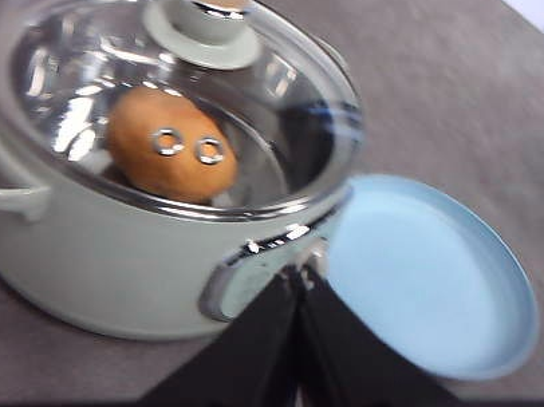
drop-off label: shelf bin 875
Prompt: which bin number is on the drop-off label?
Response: Bin 875

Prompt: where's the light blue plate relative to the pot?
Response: The light blue plate is right next to the pot, on its right side.

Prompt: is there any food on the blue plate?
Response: No, it looks empty.

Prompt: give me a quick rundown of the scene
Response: A pale pot with a clear lid sits on a dark grey surface, and an orange-brown potato-like object with two silver rings shows through the lid. A round light blue plate is beside the pot. Dark gripper fingers reach in from the bottom of the view.

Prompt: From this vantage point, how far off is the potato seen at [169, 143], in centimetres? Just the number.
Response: 38.3

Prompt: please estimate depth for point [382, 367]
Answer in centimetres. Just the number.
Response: 8.8

